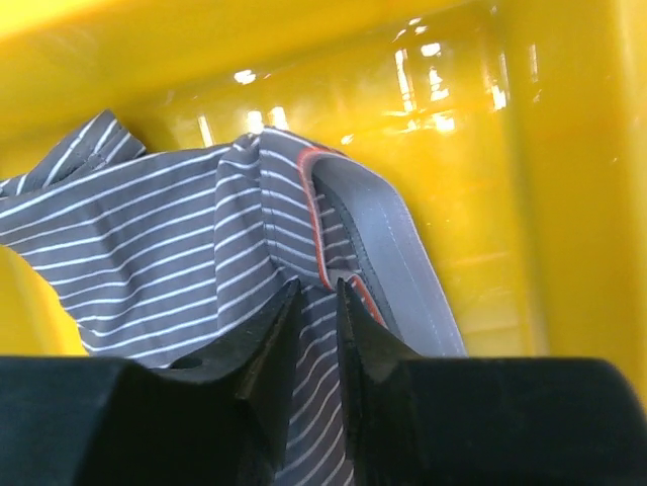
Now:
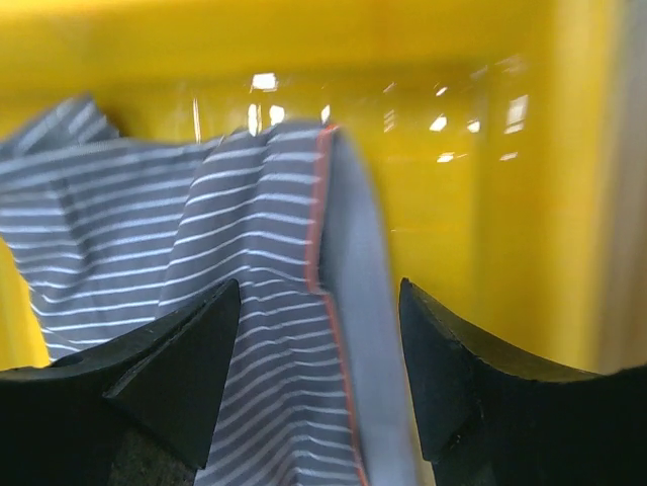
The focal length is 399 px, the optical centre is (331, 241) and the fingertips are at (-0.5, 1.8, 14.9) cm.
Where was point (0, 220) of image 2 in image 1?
[39, 256]
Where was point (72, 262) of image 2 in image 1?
[116, 291]
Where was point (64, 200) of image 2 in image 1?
[100, 226]
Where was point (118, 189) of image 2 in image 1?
[154, 207]
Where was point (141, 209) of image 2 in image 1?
[178, 222]
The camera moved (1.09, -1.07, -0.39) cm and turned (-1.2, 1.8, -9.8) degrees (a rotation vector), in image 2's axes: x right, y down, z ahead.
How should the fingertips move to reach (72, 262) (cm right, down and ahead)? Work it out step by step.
Same point in image 1: (116, 291)
Lens distortion: small
Corrected for the turn = (116, 291) rotated by (1.2, -1.8, 9.8) degrees = (95, 244)
Shift in x = 95 - 72 = 23 px
Pixels from centre = 95 - 331 = -236 px
Depth = (focal length * move right - pixels from centre * move ahead) / shift = (399 * 1.09 - (-236) * (-0.39)) / 23 = (434.91 - 92.04) / 23 = 342.87 / 23 = 14.9 cm
Right of the camera = (x - centre x) * depth / focal length = (72 - 331) * 14.9 / 399 = -9.7 cm
Down from the camera = (y - centre y) * depth / focal length = (262 - 241) * 14.9 / 399 = 0.8 cm
From the fingertips = (right, down, depth) - fingertips = (-9.7, 0.8, 14.9) - (-0.5, 1.8, 14.9) = (-9.2, -1.0, 0.0) cm
Would closing now pinch that exact spot? no
